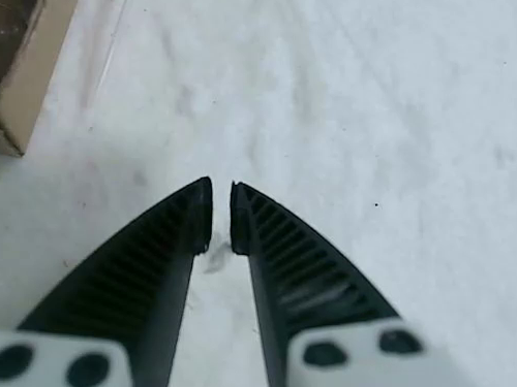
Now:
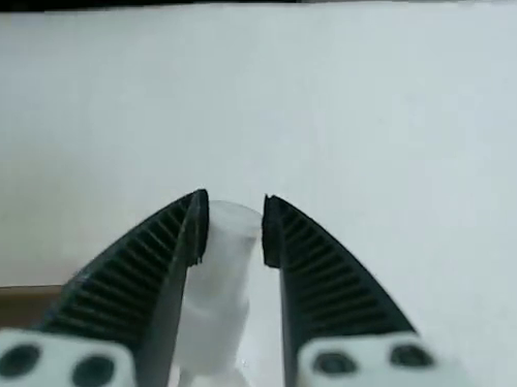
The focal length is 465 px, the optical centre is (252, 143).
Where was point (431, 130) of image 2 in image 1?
out of view
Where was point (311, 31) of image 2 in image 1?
out of view
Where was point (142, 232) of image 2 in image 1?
on the gripper
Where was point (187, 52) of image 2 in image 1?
out of view
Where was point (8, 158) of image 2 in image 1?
out of view
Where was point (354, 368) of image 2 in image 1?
on the gripper
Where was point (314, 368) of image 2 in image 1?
on the gripper
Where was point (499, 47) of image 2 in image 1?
out of view
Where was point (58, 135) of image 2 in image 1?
out of view
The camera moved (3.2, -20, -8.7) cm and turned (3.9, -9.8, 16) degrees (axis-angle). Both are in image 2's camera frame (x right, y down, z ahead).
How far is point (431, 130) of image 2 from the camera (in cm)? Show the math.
In image 1: out of view, so can't triangulate
Estimated depth ≈ 36.0 cm
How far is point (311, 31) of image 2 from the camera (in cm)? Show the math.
In image 1: out of view, so can't triangulate
Estimated depth ≈ 39.0 cm
